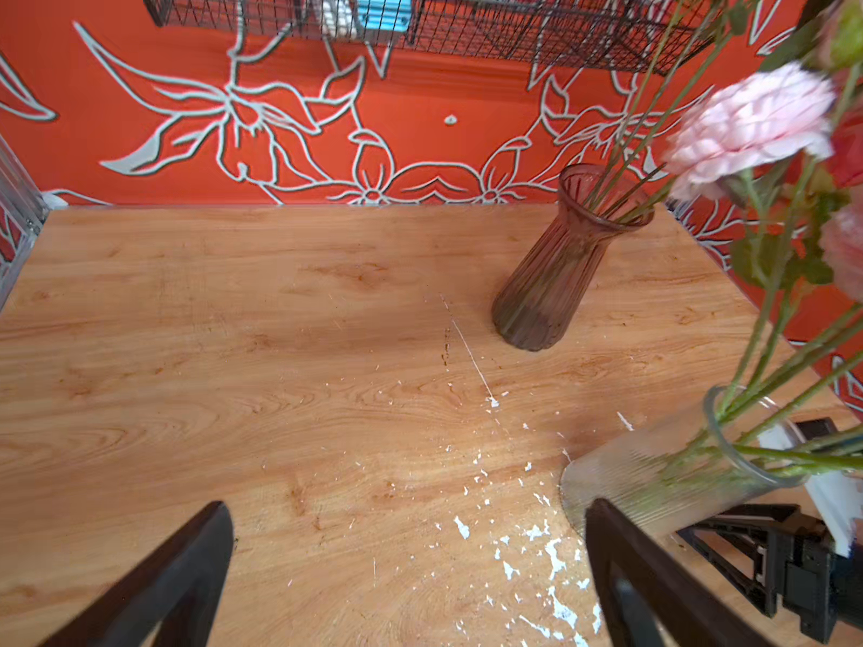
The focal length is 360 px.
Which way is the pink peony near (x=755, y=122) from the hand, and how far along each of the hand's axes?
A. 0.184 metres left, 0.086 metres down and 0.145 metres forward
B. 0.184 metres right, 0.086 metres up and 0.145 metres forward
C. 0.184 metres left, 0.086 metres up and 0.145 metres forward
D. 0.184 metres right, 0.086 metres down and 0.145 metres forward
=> B
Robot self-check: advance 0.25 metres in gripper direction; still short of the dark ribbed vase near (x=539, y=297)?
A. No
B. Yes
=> B
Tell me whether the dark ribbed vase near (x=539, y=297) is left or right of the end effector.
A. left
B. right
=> B
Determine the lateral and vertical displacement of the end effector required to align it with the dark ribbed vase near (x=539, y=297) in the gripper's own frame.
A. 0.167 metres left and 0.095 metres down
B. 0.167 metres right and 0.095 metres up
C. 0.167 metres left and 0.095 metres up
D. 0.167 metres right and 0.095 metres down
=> D
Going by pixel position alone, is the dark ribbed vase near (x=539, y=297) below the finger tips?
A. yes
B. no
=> B
